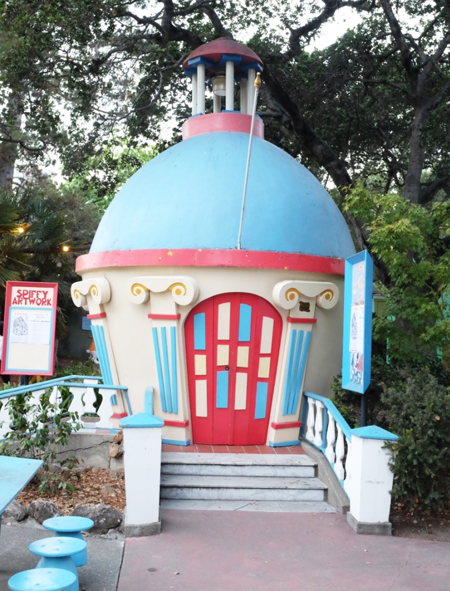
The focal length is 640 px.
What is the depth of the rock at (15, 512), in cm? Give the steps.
Edges: (7, 506), (24, 519)
Actual span: about 21.9 cm
Apparent span = sqrt((24 - 7)^2 + (519 - 506)^2) = 21 px
Depth = focal length * actual span / apparent span = 640 * 21.9 / 21 = 667.4 cm
